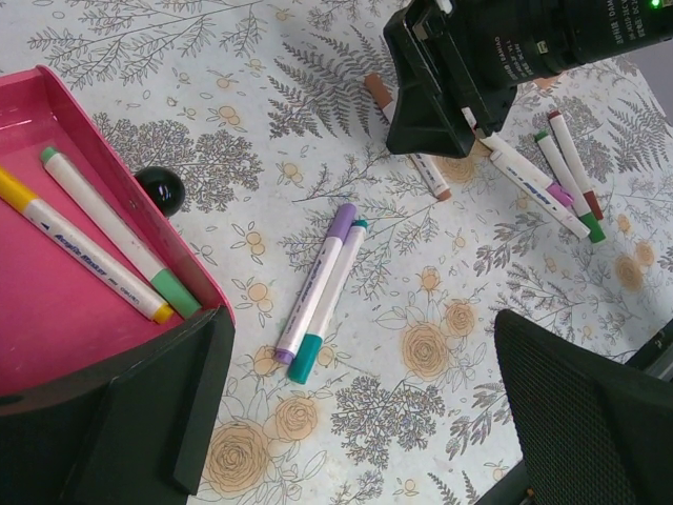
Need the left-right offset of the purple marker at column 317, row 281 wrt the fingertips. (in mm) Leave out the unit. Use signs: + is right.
-31
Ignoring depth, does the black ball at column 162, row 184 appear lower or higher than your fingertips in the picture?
Higher.
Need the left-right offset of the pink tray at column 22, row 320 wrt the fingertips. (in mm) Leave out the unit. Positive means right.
-173
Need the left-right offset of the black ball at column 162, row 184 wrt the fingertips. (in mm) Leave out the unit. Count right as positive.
-114
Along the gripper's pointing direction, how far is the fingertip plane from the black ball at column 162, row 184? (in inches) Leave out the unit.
4.5
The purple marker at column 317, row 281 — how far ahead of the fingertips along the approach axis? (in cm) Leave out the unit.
10.0
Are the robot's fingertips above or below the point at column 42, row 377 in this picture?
Above.
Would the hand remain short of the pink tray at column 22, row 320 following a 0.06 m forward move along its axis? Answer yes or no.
No.
